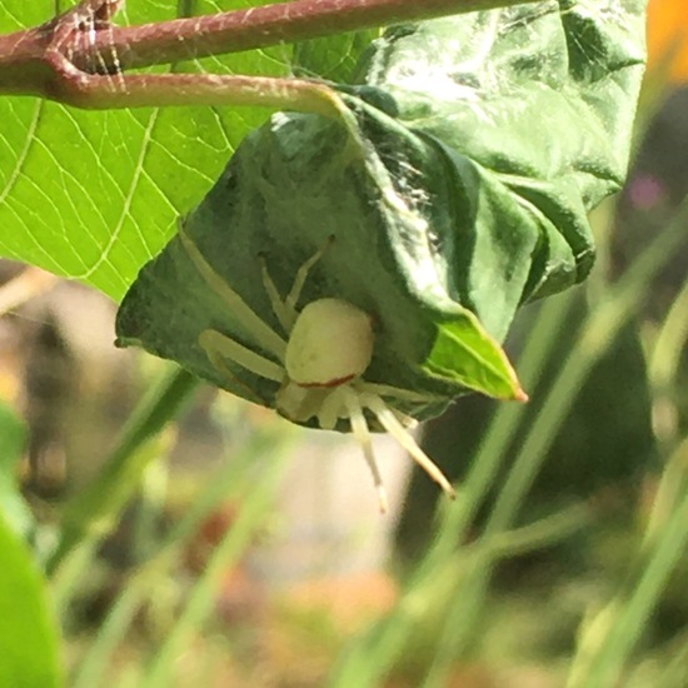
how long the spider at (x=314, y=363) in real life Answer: 0.026 m.
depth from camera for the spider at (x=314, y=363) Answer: I'd say 0.118 m.
